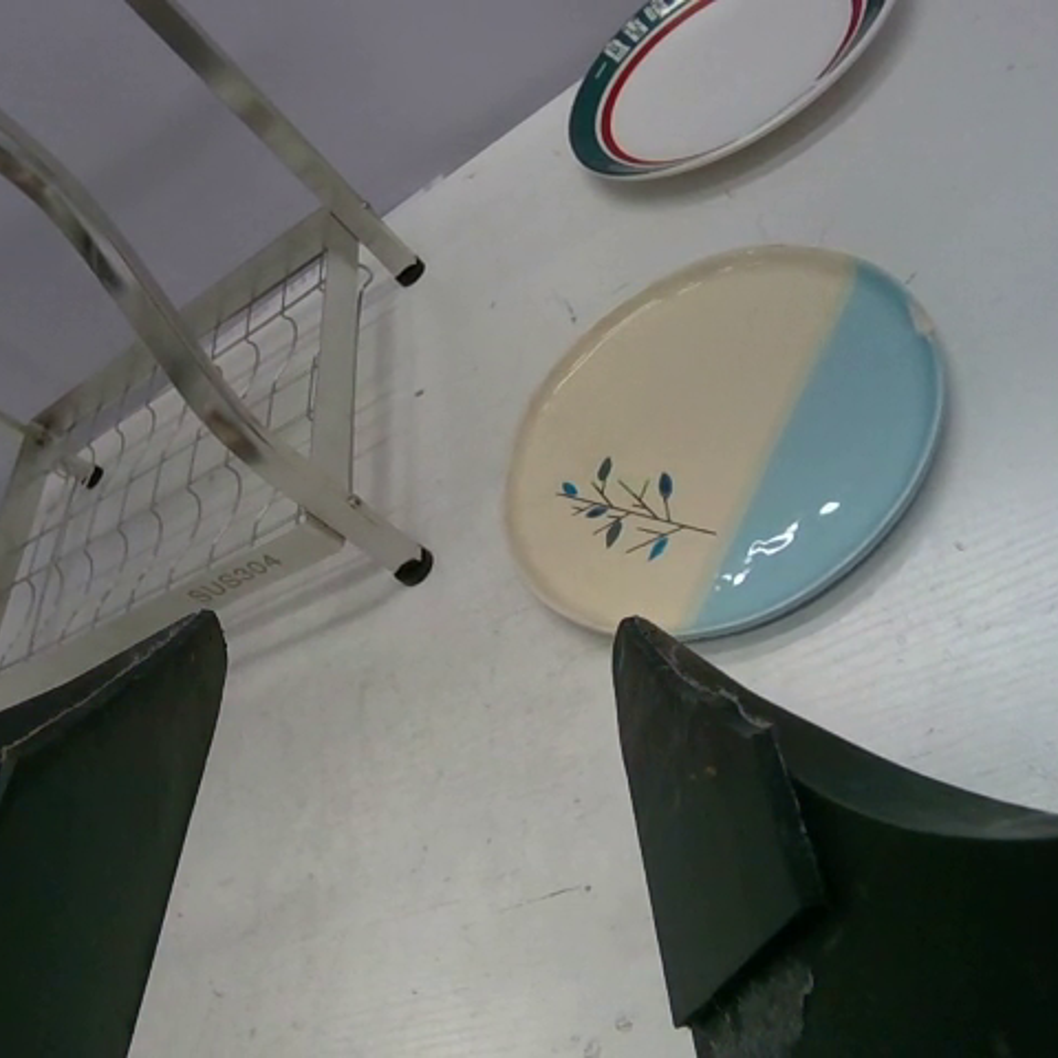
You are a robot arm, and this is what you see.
How broad is the plate @ (728,441)? Tell me briefly.
The plate @ (728,441): about 206 mm.
